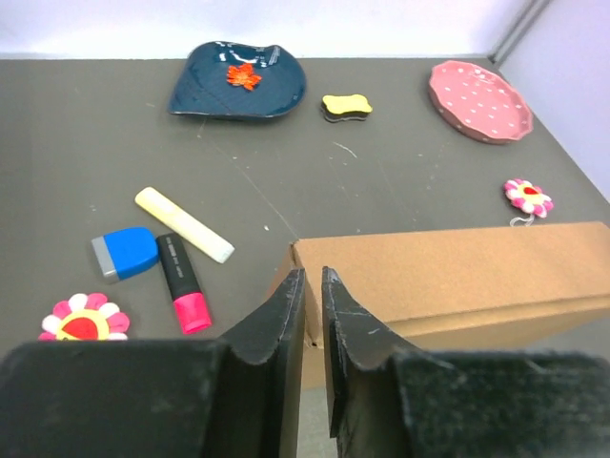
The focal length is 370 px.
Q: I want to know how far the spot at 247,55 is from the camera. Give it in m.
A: Roughly 0.541 m from the viewpoint.
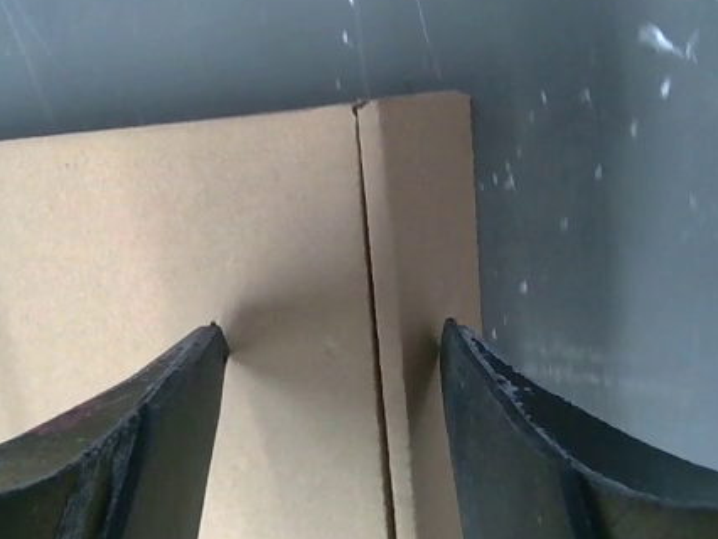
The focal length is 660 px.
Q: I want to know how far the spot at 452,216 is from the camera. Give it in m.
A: Roughly 0.162 m from the viewpoint.
